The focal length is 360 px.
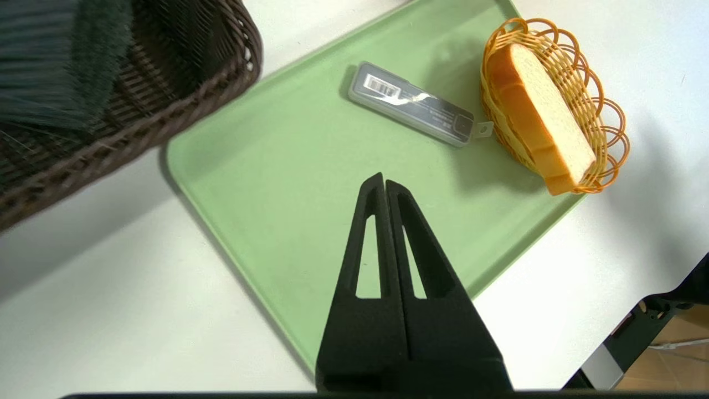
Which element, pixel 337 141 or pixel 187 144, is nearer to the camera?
pixel 187 144

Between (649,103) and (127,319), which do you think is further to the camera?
(649,103)

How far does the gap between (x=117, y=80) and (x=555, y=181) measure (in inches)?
13.95

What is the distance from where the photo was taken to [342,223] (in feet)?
1.037

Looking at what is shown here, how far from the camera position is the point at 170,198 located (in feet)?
0.931

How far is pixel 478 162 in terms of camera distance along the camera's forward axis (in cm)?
36.0

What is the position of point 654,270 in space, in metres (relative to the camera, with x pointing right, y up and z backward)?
(0.348, -0.080, -0.408)

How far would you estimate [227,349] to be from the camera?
28.2 centimetres

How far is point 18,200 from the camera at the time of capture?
170mm

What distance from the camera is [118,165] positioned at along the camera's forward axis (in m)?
0.186

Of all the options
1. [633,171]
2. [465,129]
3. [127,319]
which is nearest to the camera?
[127,319]

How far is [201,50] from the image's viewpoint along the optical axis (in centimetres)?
25.9

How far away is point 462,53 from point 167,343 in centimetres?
38.0

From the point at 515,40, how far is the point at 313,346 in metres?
0.337

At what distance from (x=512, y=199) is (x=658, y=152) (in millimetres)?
228

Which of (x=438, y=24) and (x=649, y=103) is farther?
(x=649, y=103)

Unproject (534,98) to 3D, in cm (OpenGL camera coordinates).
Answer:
(14.6, 8.4, -28.7)

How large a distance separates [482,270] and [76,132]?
36.3 cm

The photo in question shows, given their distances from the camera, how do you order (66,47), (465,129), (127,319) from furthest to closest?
(465,129) → (127,319) → (66,47)

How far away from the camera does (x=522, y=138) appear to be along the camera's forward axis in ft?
0.968

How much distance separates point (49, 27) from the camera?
7.61 inches

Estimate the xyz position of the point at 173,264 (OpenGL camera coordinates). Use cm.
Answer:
(-14.2, -4.9, -27.9)

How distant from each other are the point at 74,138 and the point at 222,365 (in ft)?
0.678
